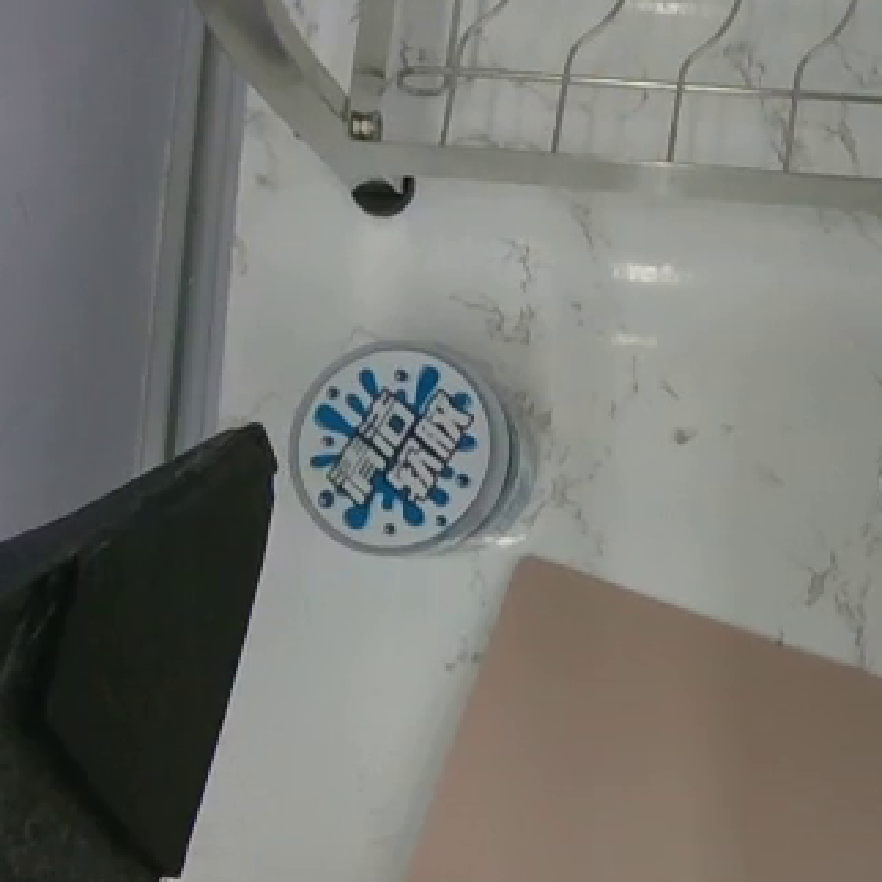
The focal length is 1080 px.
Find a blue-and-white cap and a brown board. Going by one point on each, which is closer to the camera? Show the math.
Blue-and-white cap: pixel (401, 447), depth ≈ 31.5 cm
Brown board: pixel (680, 773), depth ≈ 35.0 cm
Depths: 31.5 < 35.0
Closer: blue-and-white cap
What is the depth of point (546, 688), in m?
0.360
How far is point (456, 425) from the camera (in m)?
0.315
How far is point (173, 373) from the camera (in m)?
0.433
